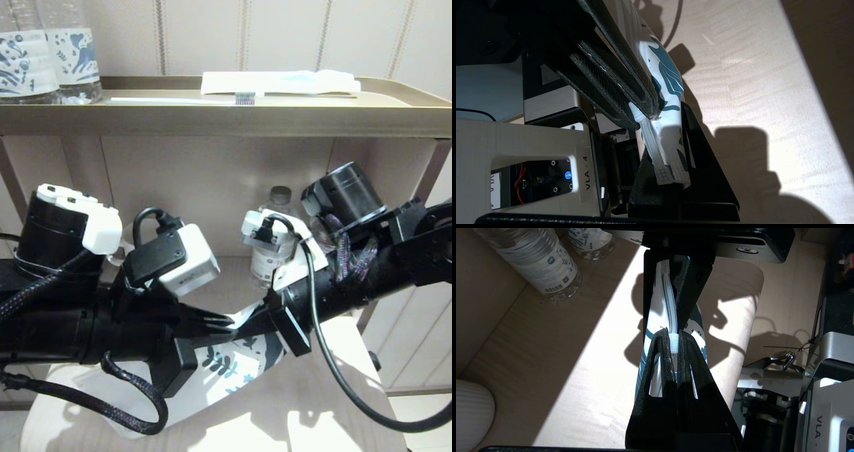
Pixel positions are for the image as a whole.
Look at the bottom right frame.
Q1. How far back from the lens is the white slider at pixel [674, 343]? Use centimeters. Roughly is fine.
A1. I'd estimate 11 cm.

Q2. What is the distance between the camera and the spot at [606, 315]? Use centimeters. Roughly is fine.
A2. Estimated at 29 cm.

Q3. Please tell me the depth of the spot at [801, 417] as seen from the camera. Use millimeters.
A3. 350 mm or so.

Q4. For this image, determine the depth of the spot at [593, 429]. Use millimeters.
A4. Approximately 239 mm.

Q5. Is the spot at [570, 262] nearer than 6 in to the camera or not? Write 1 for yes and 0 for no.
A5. 0

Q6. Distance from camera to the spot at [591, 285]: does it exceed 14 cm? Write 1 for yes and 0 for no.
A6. 1

